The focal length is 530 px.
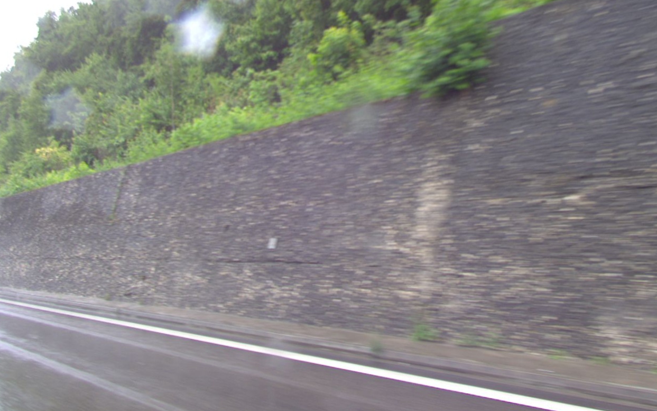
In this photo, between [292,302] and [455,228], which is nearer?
[455,228]

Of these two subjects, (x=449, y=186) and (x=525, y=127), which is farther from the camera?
(x=449, y=186)

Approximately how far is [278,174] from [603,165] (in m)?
6.48

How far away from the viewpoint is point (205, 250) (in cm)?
1225

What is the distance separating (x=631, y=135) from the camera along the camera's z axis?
677cm

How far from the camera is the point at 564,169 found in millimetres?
7178

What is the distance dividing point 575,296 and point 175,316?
8263mm

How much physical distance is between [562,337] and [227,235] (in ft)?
24.9

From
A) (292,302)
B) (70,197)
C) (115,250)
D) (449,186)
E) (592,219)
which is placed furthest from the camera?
(70,197)

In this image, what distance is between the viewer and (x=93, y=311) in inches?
538

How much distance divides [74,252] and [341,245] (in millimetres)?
12022

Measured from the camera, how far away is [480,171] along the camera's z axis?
8078 mm

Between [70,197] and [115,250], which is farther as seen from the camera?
[70,197]

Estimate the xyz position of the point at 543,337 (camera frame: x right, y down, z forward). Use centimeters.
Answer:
(270, 162, 655)

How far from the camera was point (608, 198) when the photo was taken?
6657 millimetres

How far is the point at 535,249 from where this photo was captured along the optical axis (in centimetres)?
703

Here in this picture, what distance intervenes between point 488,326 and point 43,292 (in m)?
16.8

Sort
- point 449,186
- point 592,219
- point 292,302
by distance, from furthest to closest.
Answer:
point 292,302 > point 449,186 > point 592,219

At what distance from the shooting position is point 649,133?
6648 millimetres

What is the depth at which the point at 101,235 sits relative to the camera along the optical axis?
16458mm

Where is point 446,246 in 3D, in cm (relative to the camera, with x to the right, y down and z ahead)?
(179, 60, 799)

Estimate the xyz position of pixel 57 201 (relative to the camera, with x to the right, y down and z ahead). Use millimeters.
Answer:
(-10357, -116, 20153)

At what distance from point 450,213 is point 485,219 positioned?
66cm
